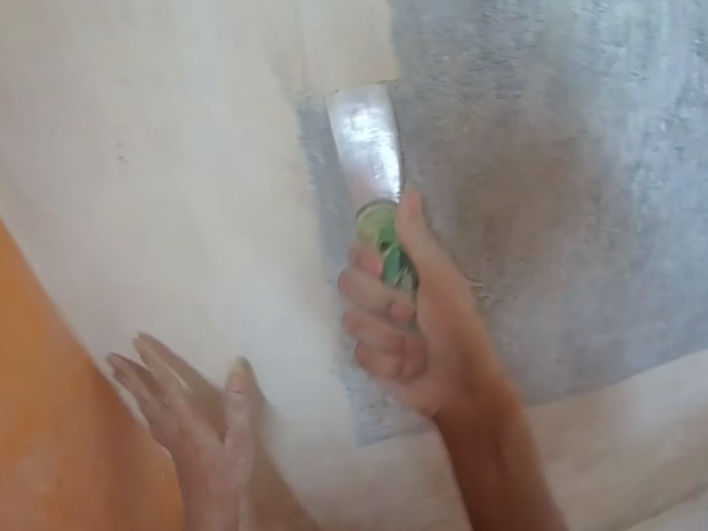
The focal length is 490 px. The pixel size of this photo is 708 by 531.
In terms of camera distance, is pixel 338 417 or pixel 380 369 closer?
pixel 380 369

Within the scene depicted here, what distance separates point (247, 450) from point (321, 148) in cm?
25.4

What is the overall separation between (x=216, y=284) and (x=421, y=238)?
18.6 centimetres

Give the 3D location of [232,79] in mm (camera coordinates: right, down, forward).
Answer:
(-71, -116, 277)

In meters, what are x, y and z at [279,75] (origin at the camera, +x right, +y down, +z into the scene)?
(-0.042, -0.119, 0.282)

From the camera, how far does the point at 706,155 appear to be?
1.209 ft

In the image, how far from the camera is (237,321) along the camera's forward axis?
41.7 centimetres

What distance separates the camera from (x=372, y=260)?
287mm

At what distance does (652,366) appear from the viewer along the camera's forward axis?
1.943ft

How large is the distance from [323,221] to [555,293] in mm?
245

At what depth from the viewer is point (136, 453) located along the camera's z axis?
1.409ft

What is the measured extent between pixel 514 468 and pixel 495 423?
0.039 metres

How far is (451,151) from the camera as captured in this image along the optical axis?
340 millimetres

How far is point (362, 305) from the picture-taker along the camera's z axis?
0.282 m

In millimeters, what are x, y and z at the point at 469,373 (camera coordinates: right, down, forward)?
(67, 60, 266)

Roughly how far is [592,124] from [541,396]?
1.239 ft

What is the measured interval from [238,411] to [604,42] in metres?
0.417

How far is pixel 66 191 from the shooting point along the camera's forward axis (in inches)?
11.59

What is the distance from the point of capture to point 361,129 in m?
0.302
